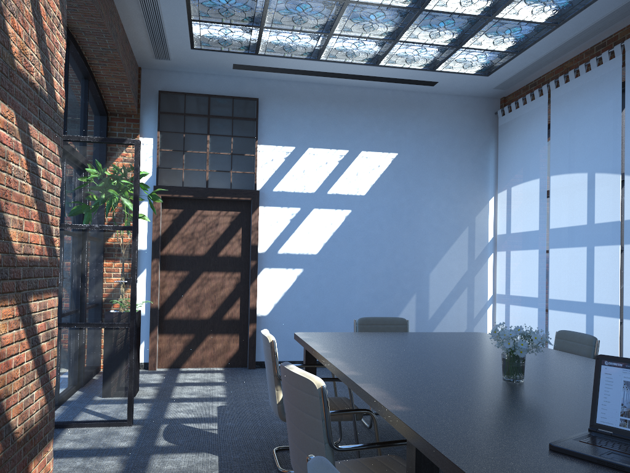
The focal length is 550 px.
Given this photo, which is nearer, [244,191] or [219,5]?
[219,5]

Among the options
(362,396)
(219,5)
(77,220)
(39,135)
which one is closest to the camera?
(362,396)

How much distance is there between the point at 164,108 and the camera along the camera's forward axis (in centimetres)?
728

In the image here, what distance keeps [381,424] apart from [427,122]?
4.80 meters

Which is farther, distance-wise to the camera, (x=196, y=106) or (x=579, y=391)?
(x=196, y=106)

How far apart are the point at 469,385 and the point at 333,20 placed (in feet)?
14.6

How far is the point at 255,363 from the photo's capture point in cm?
748

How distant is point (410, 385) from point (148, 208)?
5.47m

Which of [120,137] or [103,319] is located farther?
[120,137]

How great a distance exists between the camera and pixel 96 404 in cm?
464

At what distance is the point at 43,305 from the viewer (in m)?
3.32

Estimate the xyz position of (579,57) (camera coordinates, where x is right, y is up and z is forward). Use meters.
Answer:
(3.15, 2.39, 6.49)

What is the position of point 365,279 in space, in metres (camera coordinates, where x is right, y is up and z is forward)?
(0.72, -0.30, 7.79)

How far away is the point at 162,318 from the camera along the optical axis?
24.1ft

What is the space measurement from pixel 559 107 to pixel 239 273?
15.1ft

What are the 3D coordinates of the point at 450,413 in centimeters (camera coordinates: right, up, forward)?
(54, -62, 216)

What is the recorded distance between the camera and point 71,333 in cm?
461

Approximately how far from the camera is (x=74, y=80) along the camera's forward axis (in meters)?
5.76

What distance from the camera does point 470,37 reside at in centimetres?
613

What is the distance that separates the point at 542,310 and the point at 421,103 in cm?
340

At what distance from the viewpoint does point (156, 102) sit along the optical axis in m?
7.31

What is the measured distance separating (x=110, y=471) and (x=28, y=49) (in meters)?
2.64

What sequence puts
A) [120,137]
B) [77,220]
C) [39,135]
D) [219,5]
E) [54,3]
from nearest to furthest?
[39,135], [54,3], [77,220], [219,5], [120,137]
